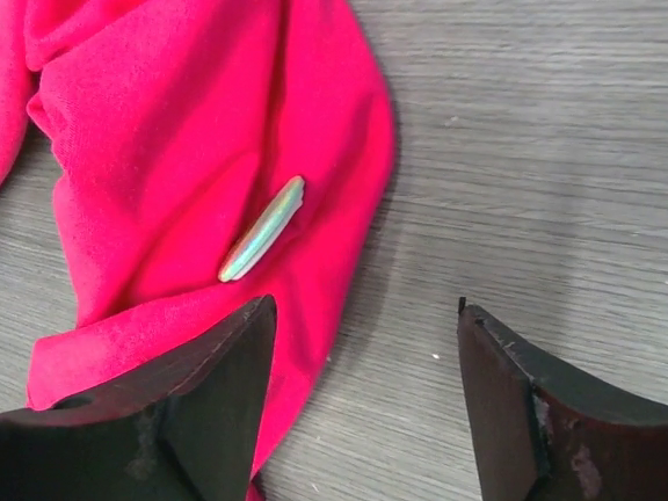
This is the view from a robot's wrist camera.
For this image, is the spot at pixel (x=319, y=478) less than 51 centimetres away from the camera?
yes

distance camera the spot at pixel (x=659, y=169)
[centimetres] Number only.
14.9

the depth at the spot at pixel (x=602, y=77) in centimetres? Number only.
15.6

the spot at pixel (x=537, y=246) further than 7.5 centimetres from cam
yes

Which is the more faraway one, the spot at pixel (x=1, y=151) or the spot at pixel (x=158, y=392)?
spot at pixel (x=1, y=151)

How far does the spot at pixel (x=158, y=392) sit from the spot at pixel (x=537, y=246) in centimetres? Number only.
13.2

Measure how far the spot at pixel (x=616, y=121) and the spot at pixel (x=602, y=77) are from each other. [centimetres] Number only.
1.5

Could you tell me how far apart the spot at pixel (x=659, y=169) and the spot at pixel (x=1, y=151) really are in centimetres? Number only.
30.0

